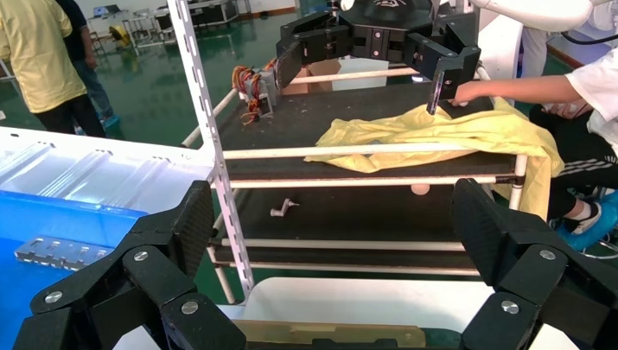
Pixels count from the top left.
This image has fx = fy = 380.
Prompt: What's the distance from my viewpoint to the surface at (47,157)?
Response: 690 mm from the camera.

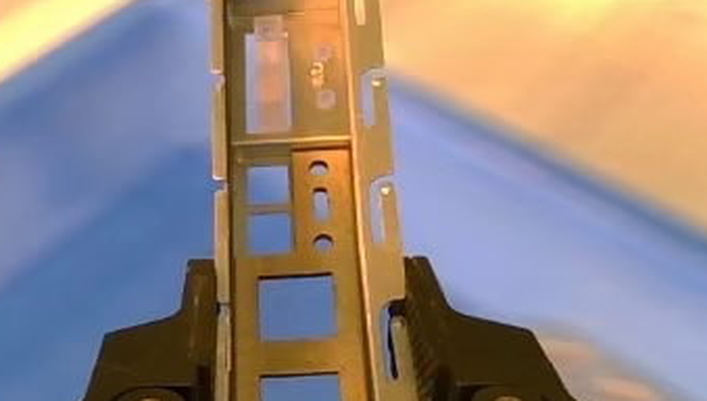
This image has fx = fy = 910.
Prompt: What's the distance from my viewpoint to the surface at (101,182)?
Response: 352 mm from the camera.

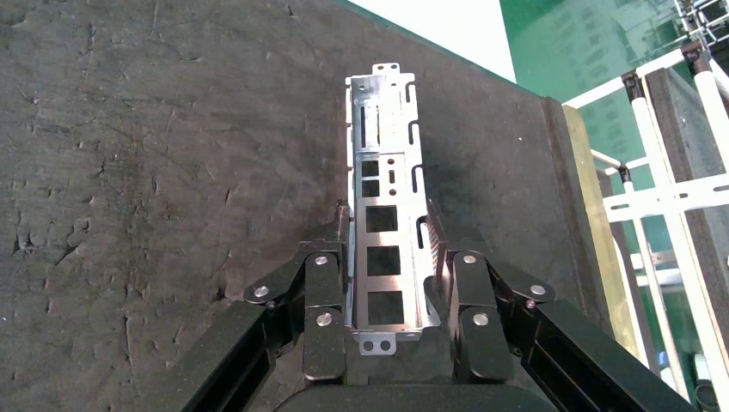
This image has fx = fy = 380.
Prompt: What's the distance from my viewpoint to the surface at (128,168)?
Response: 129 mm from the camera.

